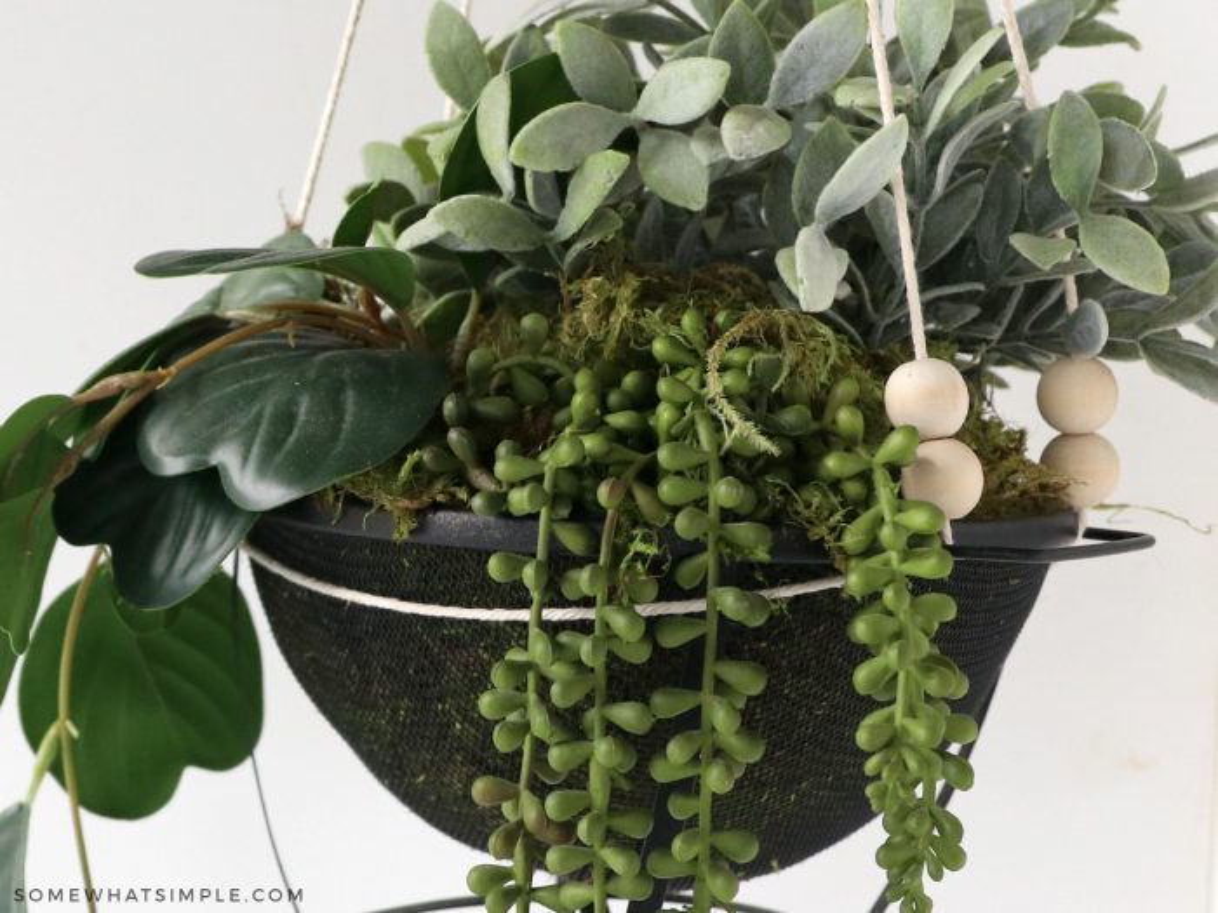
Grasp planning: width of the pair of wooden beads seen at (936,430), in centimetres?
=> About 2.0 cm.
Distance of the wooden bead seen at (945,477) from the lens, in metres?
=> 0.612 m.
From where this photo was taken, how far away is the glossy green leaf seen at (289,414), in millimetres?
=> Close to 641 mm.
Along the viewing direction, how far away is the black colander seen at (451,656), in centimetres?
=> That's 66.3 cm.
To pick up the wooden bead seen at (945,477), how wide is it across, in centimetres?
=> The wooden bead seen at (945,477): about 2.2 cm.
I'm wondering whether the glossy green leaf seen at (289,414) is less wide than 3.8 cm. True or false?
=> false
